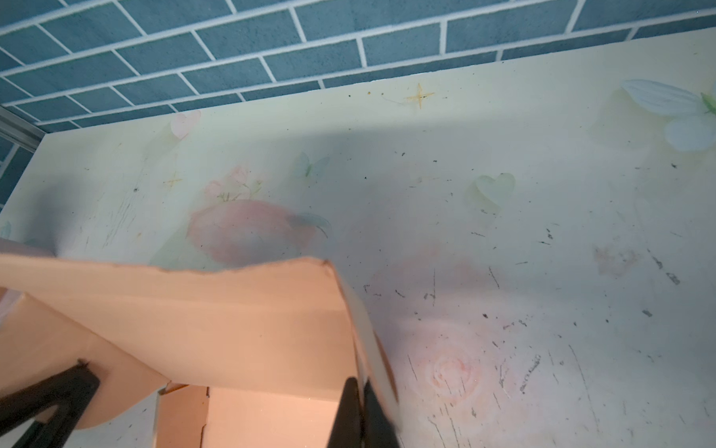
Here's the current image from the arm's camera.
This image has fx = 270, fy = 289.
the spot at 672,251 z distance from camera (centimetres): 20.8
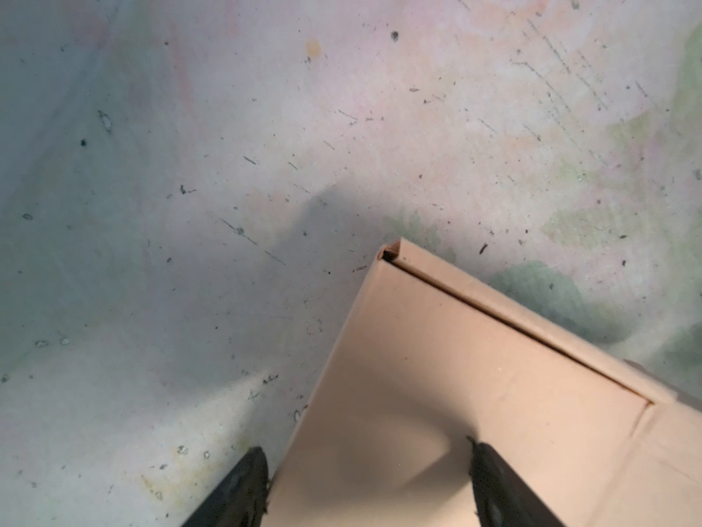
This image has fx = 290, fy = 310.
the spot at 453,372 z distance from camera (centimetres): 8.4
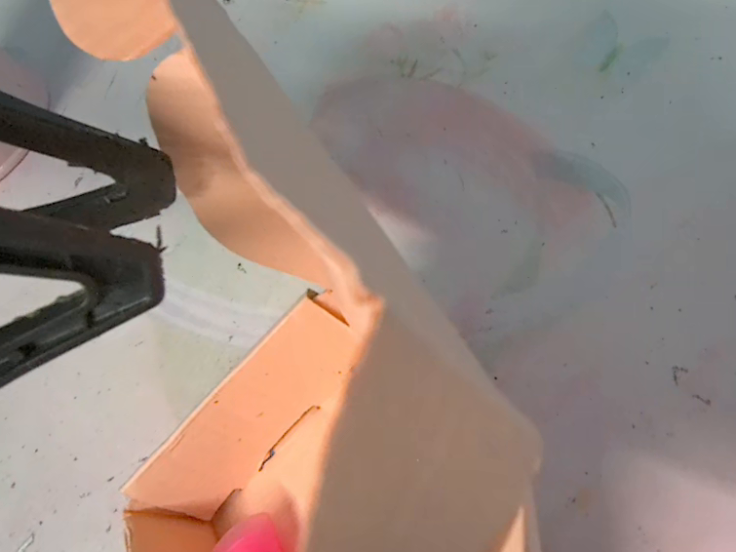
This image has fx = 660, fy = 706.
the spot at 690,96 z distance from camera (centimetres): 27.2
